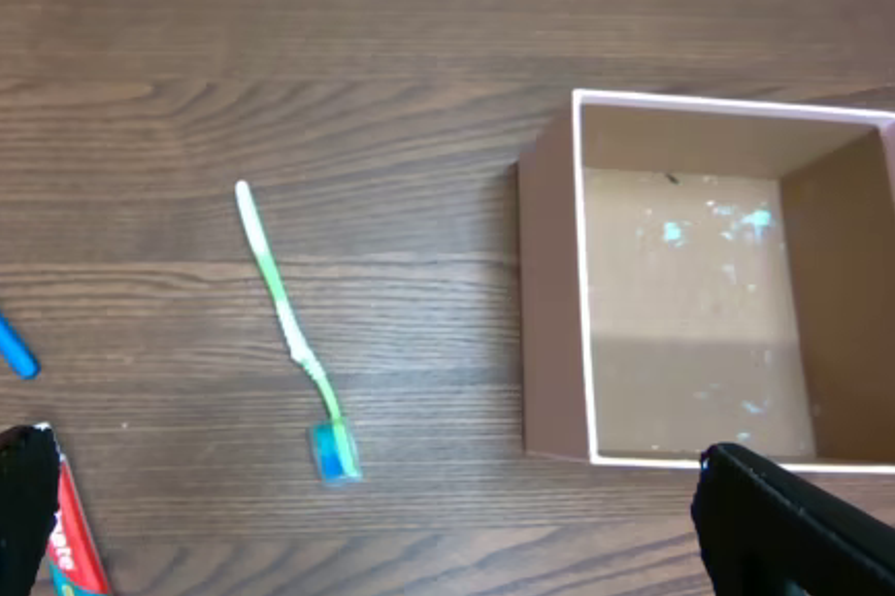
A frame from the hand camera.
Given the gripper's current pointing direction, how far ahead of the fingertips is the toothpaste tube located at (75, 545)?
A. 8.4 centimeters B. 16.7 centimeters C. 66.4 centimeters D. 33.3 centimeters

B

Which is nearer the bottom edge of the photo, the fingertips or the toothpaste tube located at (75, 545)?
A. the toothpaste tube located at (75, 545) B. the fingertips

A

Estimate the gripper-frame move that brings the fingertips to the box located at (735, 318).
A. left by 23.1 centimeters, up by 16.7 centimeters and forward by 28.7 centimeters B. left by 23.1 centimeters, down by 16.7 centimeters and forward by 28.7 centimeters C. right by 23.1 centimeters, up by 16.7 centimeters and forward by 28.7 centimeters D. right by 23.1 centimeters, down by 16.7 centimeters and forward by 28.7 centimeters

D

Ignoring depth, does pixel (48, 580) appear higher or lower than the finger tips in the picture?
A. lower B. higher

A

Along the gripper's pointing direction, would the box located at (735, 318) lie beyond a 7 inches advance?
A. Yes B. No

A

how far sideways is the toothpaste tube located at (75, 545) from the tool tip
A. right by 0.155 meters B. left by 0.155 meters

B

